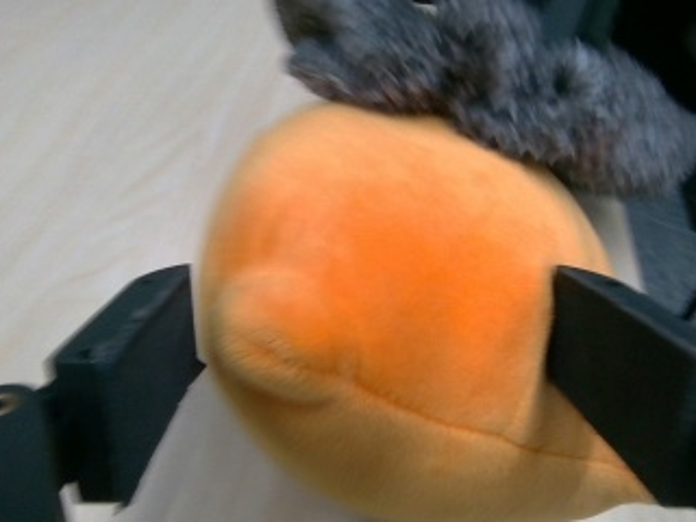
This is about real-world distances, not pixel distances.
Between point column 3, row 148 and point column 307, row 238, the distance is 27.0 cm.
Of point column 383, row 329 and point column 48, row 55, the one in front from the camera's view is point column 383, row 329.
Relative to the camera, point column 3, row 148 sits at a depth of 26.6 cm.
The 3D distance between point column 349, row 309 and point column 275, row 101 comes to 24.9 cm.
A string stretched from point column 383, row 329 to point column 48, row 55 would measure 37.7 cm.
